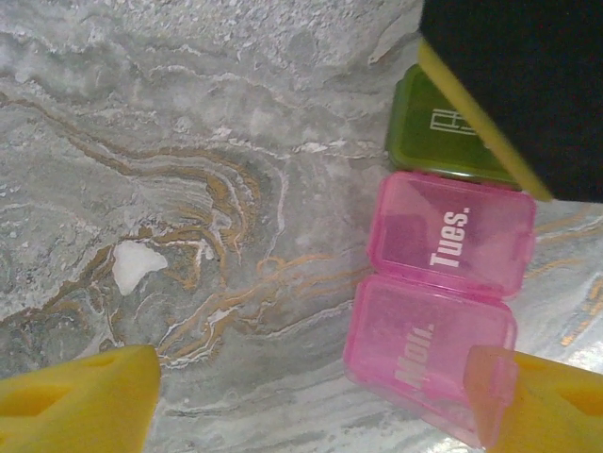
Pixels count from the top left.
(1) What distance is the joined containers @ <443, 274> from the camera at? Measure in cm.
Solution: 9.7
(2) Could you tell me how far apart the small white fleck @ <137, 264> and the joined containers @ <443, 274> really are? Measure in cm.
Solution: 10.5
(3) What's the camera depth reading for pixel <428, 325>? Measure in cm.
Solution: 9.7
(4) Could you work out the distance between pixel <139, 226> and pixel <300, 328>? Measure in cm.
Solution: 6.9
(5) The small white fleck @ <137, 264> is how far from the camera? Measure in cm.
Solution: 13.4
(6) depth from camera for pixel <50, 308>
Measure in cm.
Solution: 13.9
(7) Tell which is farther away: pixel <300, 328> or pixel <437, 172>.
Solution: pixel <300, 328>
